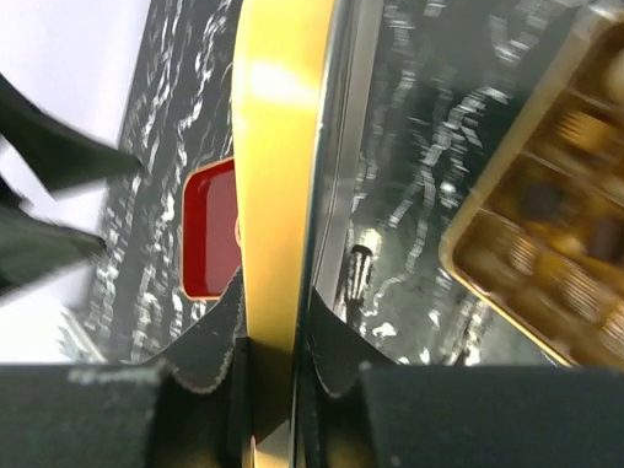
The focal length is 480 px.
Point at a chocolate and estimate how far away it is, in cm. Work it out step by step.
Location: (612, 232)
Edge pixels: (604, 260), (616, 218)
Size in pixels = sqrt((616 - 604)^2 + (260 - 218)^2) = 44 px
Real size ≈ 2.7 cm
Distance from the camera = focal length * real size / size in pixels = 480 * 2.7 / 44 = 29.5 cm
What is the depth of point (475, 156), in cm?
37.7
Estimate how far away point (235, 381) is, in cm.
7.8
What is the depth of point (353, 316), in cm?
44.6
